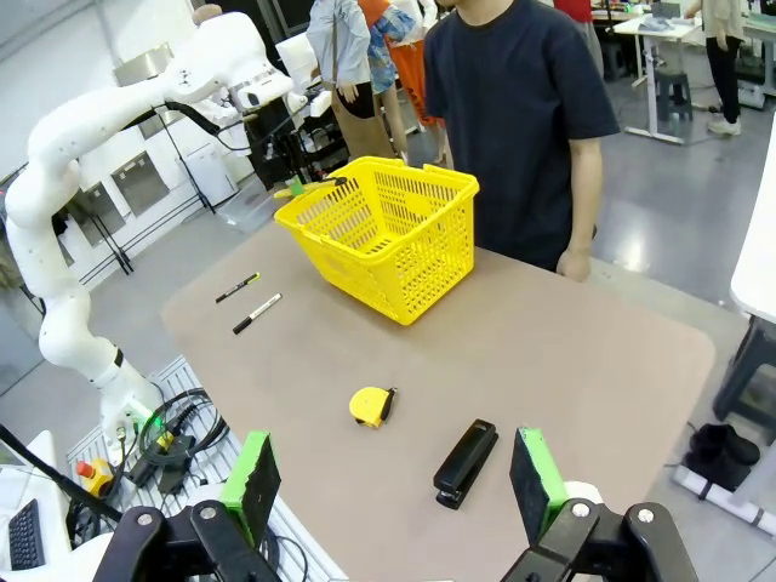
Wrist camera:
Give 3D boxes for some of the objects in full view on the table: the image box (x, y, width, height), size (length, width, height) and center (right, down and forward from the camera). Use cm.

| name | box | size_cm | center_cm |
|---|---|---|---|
| black stapler | [434, 420, 64, 89] | [11.4, 3.7, 4.7] | [10.2, 22.1, 52.3] |

